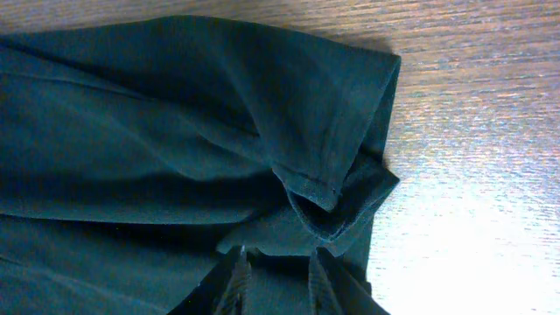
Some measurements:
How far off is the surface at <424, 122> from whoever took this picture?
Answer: 0.144 m.
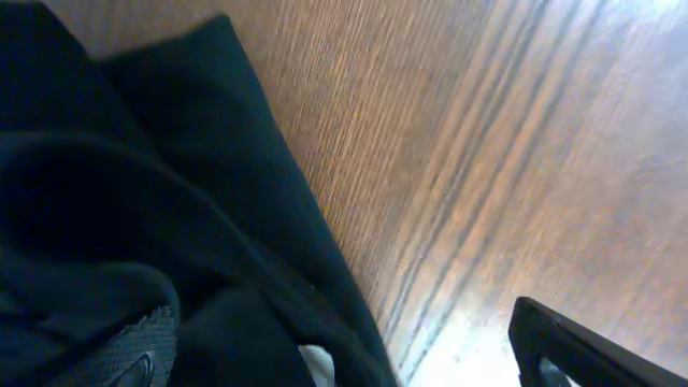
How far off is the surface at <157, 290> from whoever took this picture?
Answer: 0.163 m.
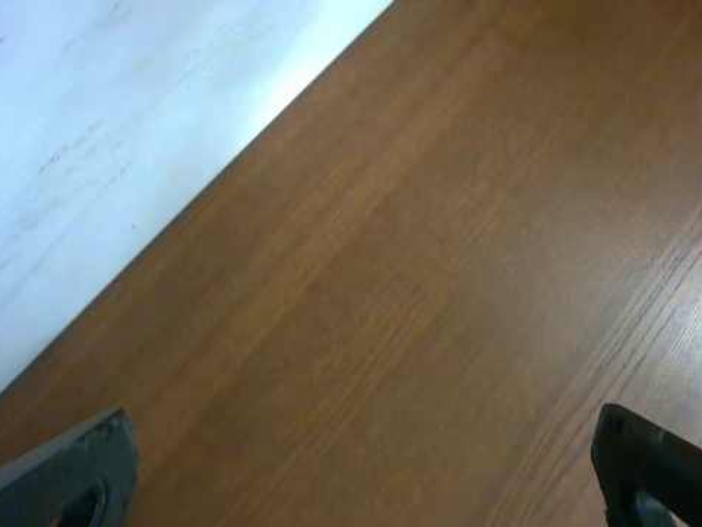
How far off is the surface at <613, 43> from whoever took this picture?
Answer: 0.518 m.
